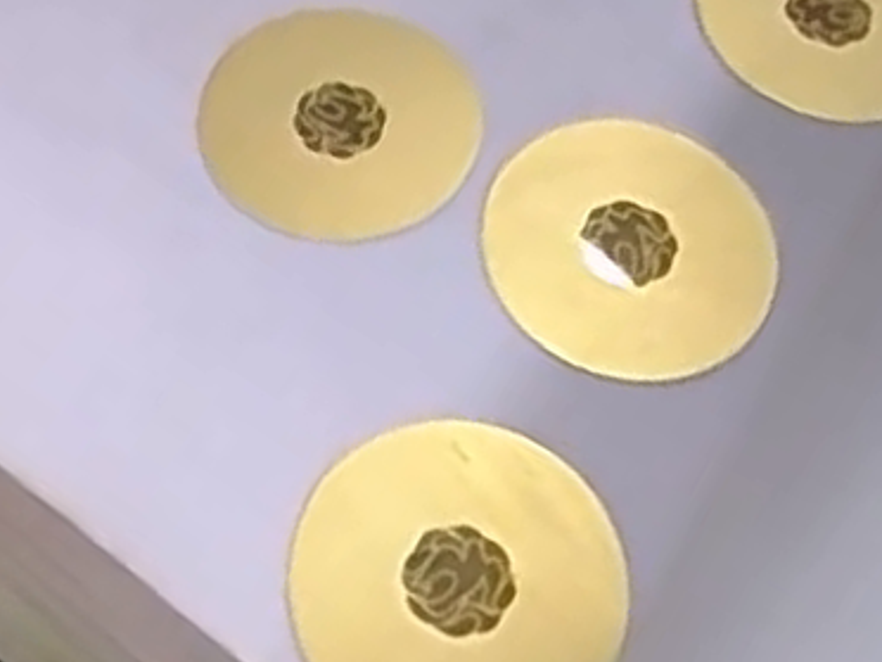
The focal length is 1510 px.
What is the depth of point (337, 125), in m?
0.33
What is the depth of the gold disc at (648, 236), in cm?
31.2
